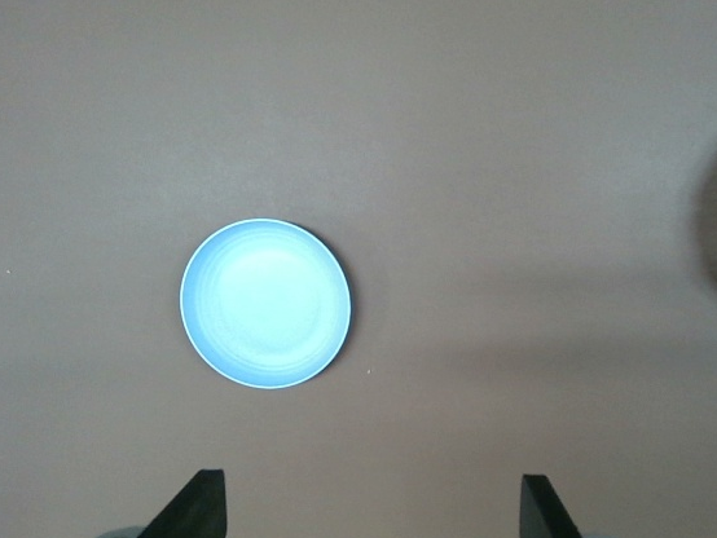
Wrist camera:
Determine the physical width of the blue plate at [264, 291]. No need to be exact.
0.20 m
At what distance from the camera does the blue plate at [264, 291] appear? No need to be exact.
0.60 m
